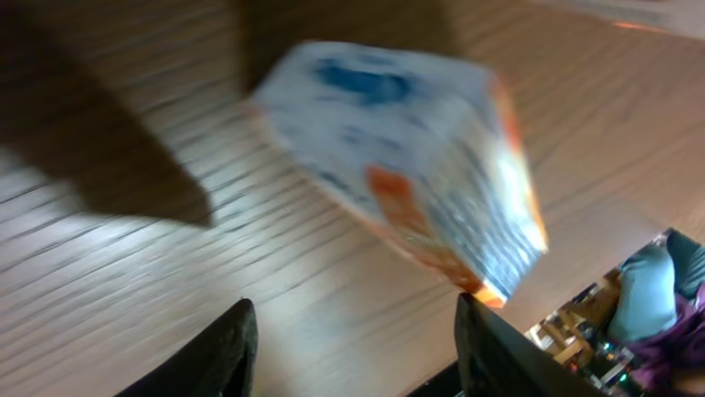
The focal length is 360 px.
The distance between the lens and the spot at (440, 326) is 24 cm.
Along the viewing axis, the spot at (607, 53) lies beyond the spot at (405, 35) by 6 cm.
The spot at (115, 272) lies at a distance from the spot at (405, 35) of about 10 cm.
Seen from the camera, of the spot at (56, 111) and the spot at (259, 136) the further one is the spot at (259, 136).
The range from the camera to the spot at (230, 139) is 9 cm.
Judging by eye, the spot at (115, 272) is 10 cm from the camera.
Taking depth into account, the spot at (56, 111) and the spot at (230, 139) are 3 cm apart.
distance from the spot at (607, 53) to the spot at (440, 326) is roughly 18 cm
